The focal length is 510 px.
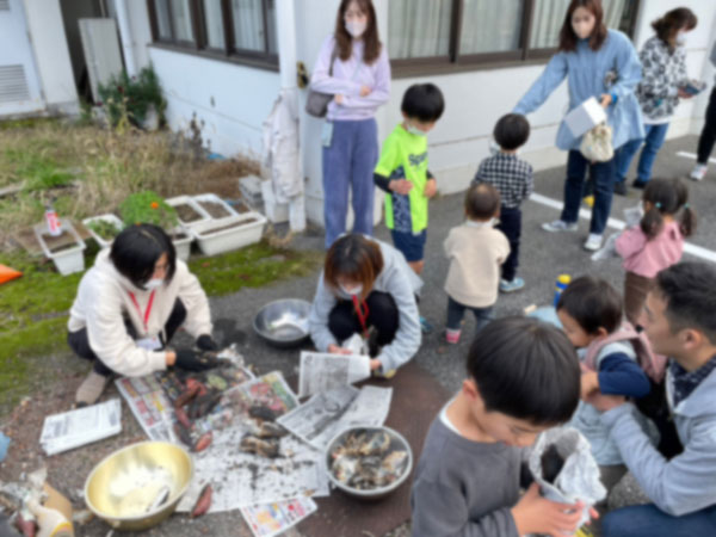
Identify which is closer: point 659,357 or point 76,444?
point 659,357

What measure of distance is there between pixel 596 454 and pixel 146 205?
12.1 feet

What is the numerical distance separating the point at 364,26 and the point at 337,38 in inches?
9.2

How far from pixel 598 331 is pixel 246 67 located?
4.95m

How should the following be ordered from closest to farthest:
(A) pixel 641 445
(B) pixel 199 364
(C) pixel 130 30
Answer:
1. (A) pixel 641 445
2. (B) pixel 199 364
3. (C) pixel 130 30

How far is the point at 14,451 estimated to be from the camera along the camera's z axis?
2.61 metres

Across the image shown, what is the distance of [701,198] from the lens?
18.5 feet

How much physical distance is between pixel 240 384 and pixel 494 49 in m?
4.90

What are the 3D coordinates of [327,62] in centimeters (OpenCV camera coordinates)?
(-24, -163, 400)

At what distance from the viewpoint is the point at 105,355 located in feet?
8.60

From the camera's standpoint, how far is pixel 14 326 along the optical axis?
11.7 feet

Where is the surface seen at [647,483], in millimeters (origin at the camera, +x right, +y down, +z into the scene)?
(1033, 769, 1807)

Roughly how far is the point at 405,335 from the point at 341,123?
2027mm

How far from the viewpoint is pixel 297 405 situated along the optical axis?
2848mm

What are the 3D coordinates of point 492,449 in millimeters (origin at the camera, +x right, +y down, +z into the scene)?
(356, 479, 1341)

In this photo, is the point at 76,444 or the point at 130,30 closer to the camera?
the point at 76,444

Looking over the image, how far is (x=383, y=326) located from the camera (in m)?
2.96

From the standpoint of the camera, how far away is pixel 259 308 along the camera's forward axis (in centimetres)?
385

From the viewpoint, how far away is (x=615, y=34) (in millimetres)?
4039

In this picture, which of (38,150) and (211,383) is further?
(38,150)

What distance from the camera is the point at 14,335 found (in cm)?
346

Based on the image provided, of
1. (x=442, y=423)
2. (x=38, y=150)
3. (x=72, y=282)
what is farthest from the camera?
(x=38, y=150)

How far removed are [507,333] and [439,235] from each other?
151 inches
